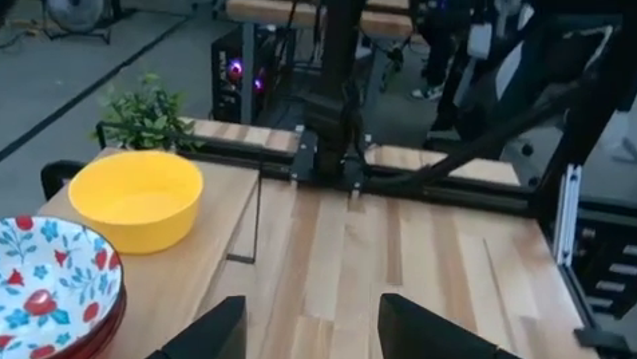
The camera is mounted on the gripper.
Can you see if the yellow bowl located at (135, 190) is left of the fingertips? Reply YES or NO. YES
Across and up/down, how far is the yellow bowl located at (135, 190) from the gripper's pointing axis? The gripper should go 6.0 inches to the left and 1.8 inches down.
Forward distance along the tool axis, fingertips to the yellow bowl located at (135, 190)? 12.9 inches more.
